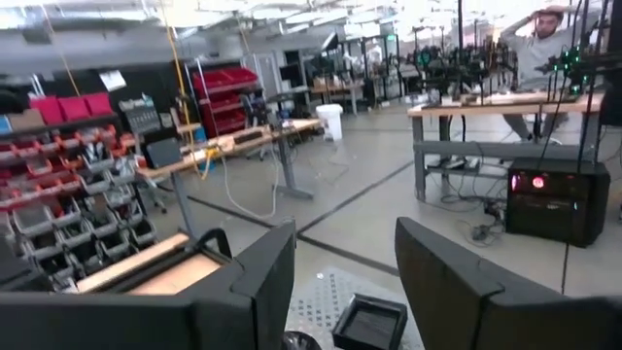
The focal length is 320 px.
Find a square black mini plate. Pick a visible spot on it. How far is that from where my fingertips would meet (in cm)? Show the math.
Where the fingertips would meet: pixel (342, 230), depth ≈ 10.9 cm
Square black mini plate: pixel (370, 326), depth ≈ 32.4 cm
Ahead = object depth - fingertip depth = 32.4 - 10.9 = 21.5 cm
Right of the fingertips ≈ 5.0 cm
Down from the fingertips ≈ 13.6 cm
Straight-line distance = sqrt(ahead^2 + right^2 + down^2) = sqrt(21.5^2 + 5.0^2 + 13.6^2) = 25.9 cm
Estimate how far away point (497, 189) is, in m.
2.744
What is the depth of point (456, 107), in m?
2.392
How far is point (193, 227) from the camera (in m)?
2.813
